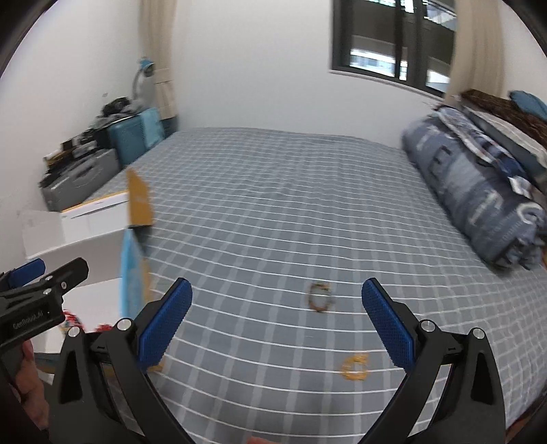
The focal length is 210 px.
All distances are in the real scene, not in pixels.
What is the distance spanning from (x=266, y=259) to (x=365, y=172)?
24.80 inches

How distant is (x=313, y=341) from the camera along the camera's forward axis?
295 millimetres

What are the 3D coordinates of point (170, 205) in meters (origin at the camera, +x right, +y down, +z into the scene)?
(-0.348, -0.053, 0.609)

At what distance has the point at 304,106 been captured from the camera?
1.03m

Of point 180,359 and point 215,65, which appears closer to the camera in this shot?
point 180,359

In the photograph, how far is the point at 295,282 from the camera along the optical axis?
0.40 m

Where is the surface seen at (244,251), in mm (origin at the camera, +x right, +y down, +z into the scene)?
(-79, 65, 462)

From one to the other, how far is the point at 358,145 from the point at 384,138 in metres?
0.20

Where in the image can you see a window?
(393, 44)

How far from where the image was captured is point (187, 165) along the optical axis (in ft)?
2.82

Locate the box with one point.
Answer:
[79,246]

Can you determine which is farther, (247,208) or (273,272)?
(247,208)

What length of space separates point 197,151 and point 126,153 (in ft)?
1.38

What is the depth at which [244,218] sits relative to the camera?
56.9 cm

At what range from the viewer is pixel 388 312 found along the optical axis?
7.9 cm

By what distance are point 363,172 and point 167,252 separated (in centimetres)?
79.7

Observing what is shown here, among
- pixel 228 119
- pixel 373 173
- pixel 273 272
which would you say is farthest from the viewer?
pixel 228 119

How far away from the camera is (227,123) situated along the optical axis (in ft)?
3.80

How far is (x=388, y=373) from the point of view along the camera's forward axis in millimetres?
237

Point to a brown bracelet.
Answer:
[320,296]

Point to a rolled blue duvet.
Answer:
(479, 198)

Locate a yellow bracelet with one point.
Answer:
(356,367)
